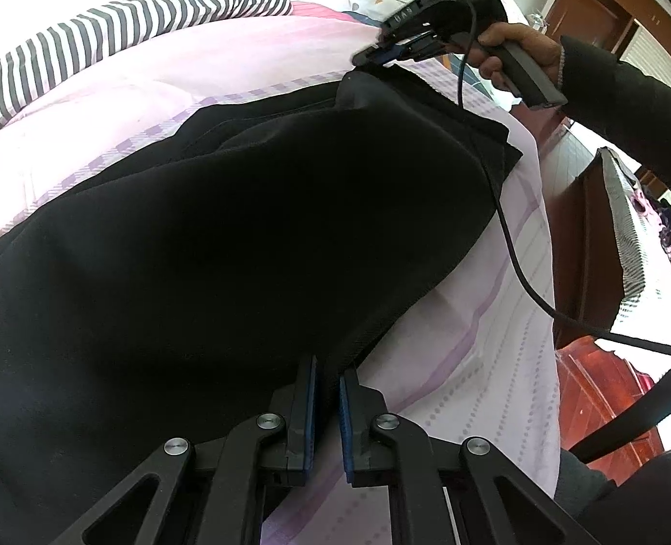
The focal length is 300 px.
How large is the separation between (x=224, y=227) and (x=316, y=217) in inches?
1.77

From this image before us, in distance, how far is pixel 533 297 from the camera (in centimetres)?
19.2

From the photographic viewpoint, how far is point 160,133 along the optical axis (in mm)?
180

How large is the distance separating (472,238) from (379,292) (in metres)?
0.086

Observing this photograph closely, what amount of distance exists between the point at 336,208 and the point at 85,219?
5.31 inches

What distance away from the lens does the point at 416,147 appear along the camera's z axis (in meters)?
0.163

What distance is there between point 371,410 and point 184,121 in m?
0.220

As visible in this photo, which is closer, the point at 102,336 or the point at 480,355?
the point at 102,336

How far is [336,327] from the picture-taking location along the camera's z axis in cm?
13.0

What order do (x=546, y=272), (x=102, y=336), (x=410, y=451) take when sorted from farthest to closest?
(x=546, y=272) > (x=102, y=336) > (x=410, y=451)

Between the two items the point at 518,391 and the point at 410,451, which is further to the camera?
the point at 518,391

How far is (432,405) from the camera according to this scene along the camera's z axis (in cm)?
13.2

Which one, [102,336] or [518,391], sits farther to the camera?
[518,391]

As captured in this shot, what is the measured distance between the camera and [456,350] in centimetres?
14.9

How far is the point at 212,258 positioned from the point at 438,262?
0.386 ft

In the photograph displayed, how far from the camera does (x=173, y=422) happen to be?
0.098m

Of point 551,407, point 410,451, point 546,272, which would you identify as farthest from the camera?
point 546,272

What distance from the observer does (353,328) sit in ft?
0.429

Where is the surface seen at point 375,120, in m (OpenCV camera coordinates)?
(0.024, -0.087, 0.154)

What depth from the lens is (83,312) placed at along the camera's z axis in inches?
3.99

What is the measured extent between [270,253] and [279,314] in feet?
0.093

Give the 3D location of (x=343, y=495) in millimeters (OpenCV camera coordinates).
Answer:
(4, 96, 102)

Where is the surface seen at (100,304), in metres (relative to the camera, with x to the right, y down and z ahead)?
(-0.108, 0.013, 0.105)
